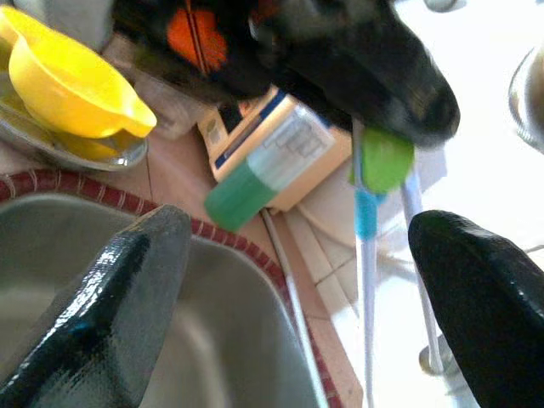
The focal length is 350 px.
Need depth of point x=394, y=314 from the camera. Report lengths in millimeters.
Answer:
421 millimeters
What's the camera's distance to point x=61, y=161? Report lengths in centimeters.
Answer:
27.2 centimeters
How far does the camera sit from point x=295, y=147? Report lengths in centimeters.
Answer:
37.7 centimeters
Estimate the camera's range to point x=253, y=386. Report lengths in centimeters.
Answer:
40.4 centimeters
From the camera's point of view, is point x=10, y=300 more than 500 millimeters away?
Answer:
nope
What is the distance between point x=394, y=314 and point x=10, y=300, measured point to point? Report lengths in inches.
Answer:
16.4 inches
